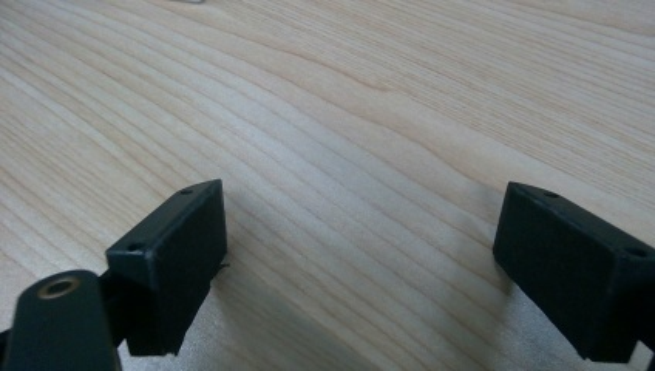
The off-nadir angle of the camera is 27 degrees.
